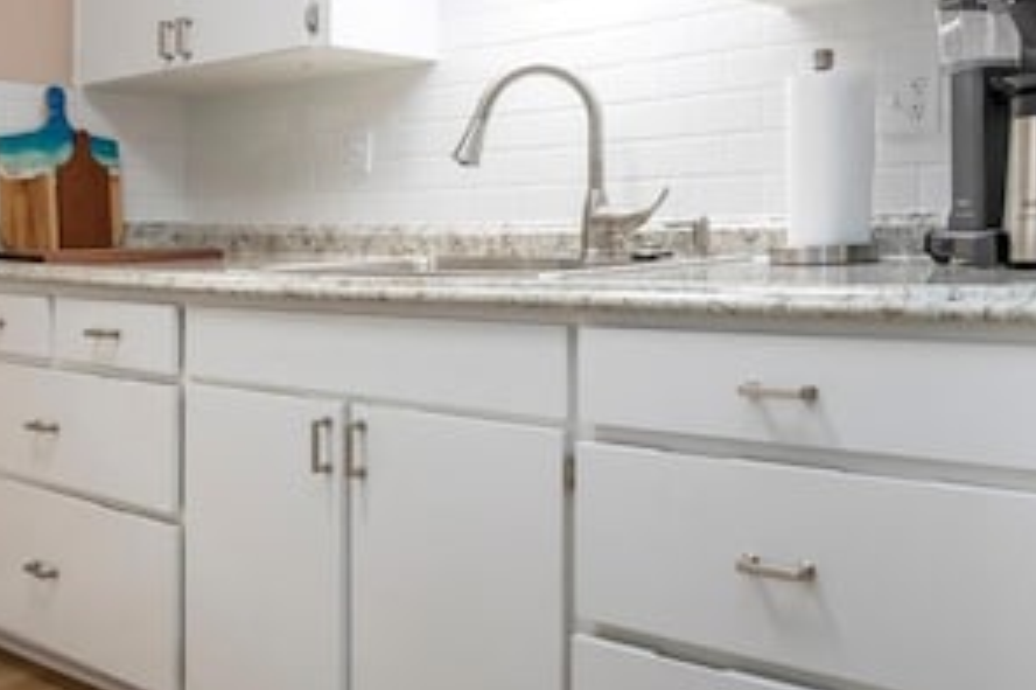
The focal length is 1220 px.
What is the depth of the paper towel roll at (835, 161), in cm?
197.0
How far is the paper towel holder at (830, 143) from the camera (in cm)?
197.3
